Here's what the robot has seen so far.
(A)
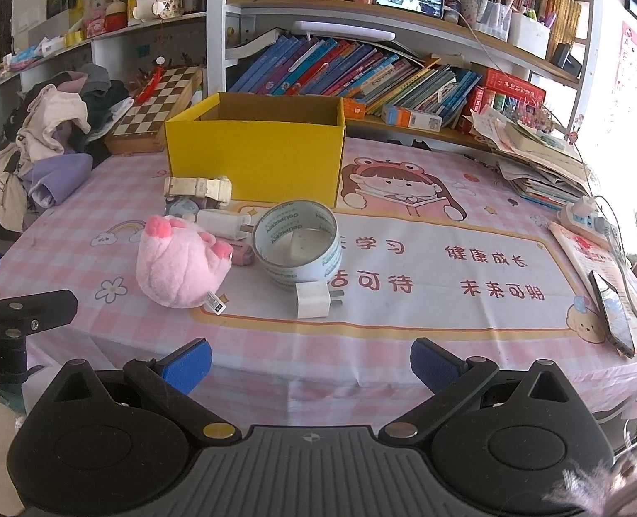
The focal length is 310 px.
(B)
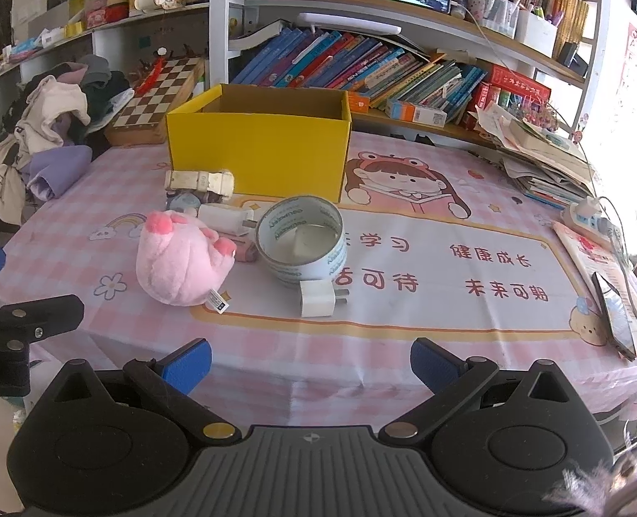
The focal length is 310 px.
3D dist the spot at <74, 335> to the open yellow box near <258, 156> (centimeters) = 29.8
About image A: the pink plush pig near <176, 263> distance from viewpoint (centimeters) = 22.7
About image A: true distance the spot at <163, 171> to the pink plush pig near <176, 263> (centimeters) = 34.4
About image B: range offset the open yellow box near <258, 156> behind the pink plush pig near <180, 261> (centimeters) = 14.9
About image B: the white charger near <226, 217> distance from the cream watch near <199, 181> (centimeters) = 5.9
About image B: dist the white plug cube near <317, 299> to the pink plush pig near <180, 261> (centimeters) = 11.5
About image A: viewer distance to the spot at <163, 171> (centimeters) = 48.5
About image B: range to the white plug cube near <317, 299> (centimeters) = 25.7
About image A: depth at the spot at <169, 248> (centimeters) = 22.6
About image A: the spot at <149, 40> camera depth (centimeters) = 73.3
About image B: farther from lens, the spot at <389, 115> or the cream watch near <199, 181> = spot at <389, 115>
